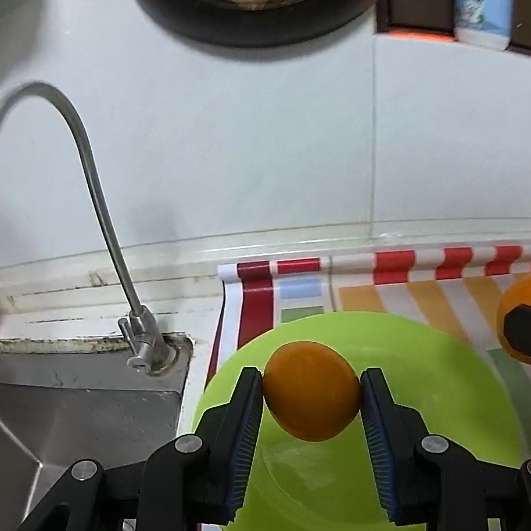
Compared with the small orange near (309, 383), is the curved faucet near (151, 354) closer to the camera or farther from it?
Farther.
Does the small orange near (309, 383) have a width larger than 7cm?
No.
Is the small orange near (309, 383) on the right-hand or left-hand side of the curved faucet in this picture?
Right.
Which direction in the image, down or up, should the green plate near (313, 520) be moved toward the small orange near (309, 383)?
Up.
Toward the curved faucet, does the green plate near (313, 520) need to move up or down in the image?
Up.
